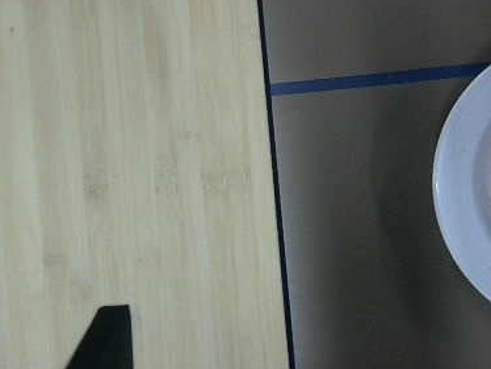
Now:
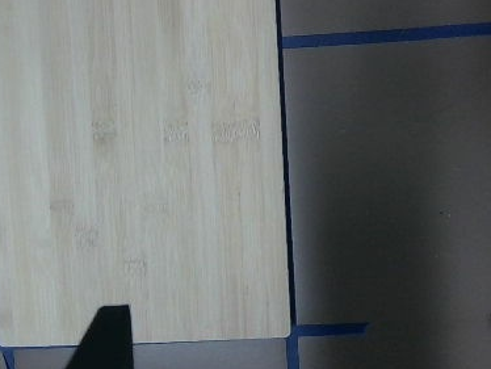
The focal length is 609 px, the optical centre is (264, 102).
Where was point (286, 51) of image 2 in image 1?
[275, 98]
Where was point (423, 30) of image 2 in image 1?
[410, 73]
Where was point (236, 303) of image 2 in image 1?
[232, 356]
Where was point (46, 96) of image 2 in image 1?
[38, 150]
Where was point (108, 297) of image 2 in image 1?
hidden
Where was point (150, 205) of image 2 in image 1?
[143, 257]
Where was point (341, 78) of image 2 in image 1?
[331, 123]
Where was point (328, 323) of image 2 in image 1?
out of view
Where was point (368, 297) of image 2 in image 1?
[367, 346]
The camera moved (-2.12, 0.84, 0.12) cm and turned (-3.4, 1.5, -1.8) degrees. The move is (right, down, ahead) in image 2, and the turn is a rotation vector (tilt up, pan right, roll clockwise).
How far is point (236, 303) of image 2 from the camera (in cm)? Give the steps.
In image 1: (232, 356)
Lens distortion: small
Without the rotation = (232, 356) rotated by (3.4, -1.5, 1.8) degrees = (210, 314)
Disparity in x = 210 - 236 = -26 px
Pixels from centre = 210 - 264 = -54 px
Depth = (focal length × move right - pixels from centre × move ahead) / disparity = (609 × (-2.12) - (-54) × 0.12) / (-26) = (-1291.08 - (-6.48)) / (-26) = -1284.6 / (-26) = 49.4 cm
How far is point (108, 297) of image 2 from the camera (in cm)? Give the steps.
In image 1: hidden, so can't triangulate
Depth ≈ 49.6 cm
